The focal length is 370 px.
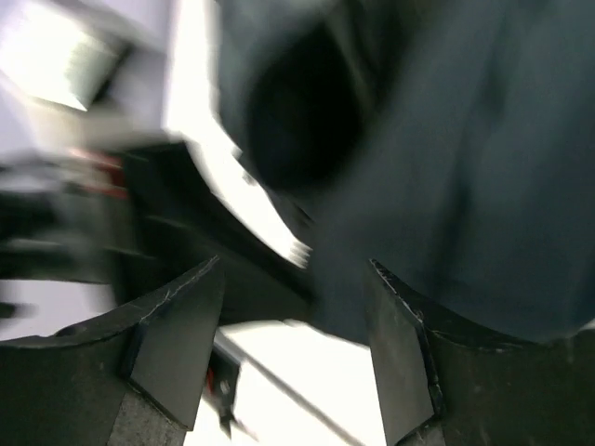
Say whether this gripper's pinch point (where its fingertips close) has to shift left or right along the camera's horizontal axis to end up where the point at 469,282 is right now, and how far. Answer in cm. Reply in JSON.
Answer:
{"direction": "right", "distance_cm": 7.3}

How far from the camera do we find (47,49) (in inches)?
5.66

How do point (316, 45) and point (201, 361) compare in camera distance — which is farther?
point (316, 45)

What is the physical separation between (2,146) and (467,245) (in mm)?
738

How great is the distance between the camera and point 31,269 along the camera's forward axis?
18.7 centimetres

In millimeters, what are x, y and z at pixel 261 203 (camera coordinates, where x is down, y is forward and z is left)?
(-25, 498, 59)

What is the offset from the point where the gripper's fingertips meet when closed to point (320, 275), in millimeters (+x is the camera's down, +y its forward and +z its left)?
(8, 31, -13)

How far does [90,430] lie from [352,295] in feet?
0.41

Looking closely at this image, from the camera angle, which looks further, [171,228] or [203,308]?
[171,228]

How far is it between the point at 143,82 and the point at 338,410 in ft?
2.22

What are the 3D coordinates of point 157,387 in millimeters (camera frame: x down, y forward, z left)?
(39, 85, 35)

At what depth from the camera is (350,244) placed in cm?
17.1

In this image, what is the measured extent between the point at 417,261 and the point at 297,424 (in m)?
0.38

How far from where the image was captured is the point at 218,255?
17.3cm

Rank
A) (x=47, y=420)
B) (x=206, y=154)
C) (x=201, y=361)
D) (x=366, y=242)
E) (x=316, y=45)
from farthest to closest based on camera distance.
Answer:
(x=206, y=154), (x=316, y=45), (x=366, y=242), (x=201, y=361), (x=47, y=420)

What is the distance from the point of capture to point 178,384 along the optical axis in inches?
3.87

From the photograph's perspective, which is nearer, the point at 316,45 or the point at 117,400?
the point at 117,400

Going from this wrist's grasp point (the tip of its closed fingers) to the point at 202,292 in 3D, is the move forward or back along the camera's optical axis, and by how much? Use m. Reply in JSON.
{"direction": "back", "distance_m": 0.029}

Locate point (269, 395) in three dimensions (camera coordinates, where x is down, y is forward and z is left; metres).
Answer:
(0.234, 0.488, 0.048)

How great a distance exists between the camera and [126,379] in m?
0.07

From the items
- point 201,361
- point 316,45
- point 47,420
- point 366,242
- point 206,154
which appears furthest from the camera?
point 206,154

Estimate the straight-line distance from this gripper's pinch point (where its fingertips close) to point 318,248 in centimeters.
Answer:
3.3

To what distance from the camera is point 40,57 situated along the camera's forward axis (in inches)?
5.72

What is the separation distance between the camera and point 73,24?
139 mm

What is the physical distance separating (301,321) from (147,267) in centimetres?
7.9

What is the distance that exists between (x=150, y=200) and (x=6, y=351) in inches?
4.97

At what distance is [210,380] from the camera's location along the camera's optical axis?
587 millimetres
